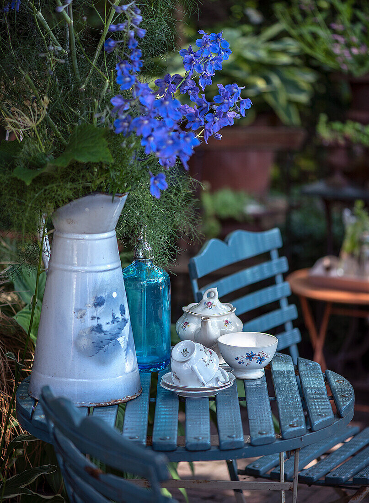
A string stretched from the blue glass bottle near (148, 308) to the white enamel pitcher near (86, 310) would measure 0.22 meters.
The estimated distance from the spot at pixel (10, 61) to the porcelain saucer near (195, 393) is 0.73 meters.
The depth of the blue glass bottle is 1.86 meters.
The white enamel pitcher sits 1.67 meters from the camera.
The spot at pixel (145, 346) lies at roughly 1.87 meters from the camera.
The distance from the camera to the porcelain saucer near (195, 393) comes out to 1.72 meters.
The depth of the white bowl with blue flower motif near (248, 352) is 1.78 meters.
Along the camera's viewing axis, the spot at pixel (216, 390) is 1.73 meters out.
